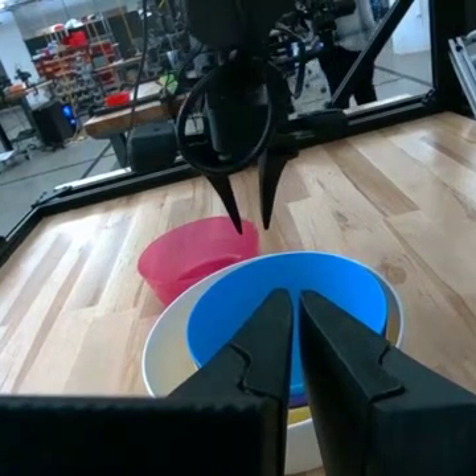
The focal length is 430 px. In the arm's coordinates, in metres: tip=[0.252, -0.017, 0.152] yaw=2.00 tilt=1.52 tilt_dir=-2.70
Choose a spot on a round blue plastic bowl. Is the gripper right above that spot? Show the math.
Round blue plastic bowl: at (327, 273)
Where the gripper would land: below the image
Offset right in the image ≈ 0.020 m
Offset up in the image ≈ 0.168 m
Image right, in the arm's axes = (cos(yaw), sin(yaw)) = (cos(2.00), sin(2.00)) = (-0.416, 0.909)
Image up, in the arm's axes = (-sin(yaw), cos(yaw)) = (-0.909, -0.416)
Move = offset right · image right + offset up · image up = 0.020 · (-0.416, 0.909) + 0.168 · (-0.909, -0.416) = (-0.161, -0.052) m
New position = tip + move = (0.252, -0.017) + (-0.161, -0.052) = (0.091, -0.069) m
Distance to move = √((-0.161)² + (-0.052)²) = 0.169 m
Lined up (within 0.02 m)? 0.169 ≥ 0.02, so no
